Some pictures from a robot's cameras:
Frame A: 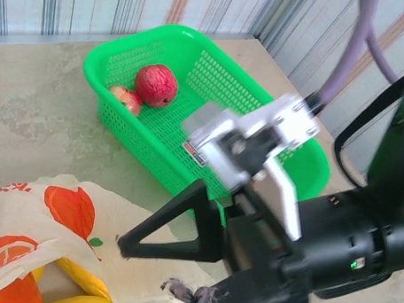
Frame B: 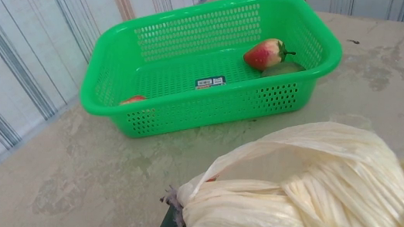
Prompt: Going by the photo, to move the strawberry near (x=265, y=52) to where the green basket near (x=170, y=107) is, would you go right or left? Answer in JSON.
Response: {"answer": "left"}

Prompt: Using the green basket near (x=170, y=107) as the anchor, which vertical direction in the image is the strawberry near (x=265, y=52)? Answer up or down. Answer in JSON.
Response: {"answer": "up"}

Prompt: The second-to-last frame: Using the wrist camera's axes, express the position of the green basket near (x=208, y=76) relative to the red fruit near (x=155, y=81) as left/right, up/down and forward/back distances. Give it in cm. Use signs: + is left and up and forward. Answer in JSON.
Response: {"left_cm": -8.9, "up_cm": 3.4, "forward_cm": 8.0}

